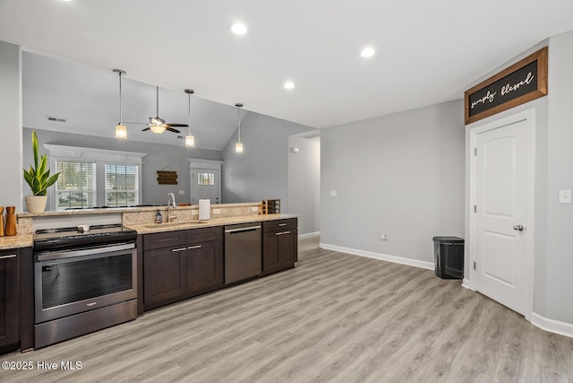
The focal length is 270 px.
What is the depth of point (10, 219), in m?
2.553
